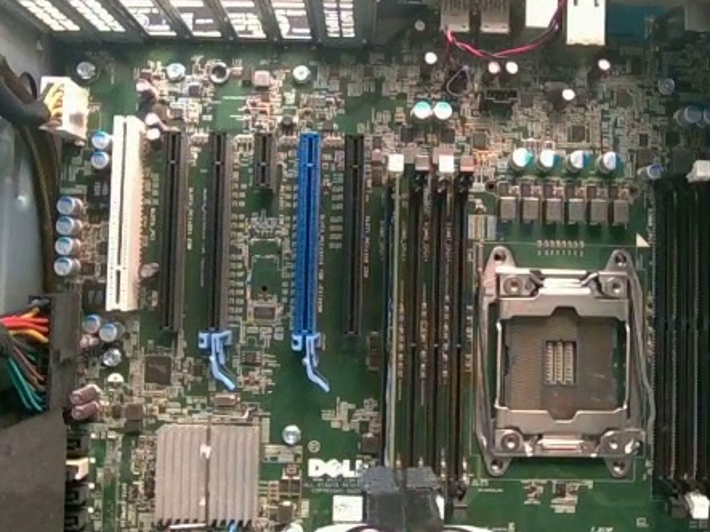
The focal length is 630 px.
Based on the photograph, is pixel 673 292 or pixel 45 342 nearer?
pixel 45 342

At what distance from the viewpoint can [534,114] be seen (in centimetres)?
29.3

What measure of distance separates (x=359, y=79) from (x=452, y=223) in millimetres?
81

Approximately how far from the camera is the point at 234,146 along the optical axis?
0.294 m

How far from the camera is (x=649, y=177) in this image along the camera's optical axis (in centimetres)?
28.5

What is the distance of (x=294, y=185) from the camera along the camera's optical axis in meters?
0.294

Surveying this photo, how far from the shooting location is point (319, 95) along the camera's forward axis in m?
0.294

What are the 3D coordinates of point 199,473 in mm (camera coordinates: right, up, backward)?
(-69, -92, -285)

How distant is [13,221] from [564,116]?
252 millimetres

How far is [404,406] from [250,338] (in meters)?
0.077

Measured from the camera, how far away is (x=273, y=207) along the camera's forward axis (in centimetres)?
29.4

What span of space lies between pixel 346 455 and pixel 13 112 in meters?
0.200

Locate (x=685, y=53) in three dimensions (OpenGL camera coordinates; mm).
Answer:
(158, 102, -294)

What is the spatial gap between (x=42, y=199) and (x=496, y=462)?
0.240m

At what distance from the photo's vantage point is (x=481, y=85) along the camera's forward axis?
293 millimetres

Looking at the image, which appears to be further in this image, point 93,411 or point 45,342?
point 93,411

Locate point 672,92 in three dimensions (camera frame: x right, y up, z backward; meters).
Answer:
(0.151, 0.083, -0.292)

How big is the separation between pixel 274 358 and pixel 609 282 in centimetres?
15.7

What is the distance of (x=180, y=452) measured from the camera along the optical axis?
0.930 feet

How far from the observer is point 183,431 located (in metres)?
0.284

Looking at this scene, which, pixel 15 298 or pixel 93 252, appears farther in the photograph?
pixel 93 252
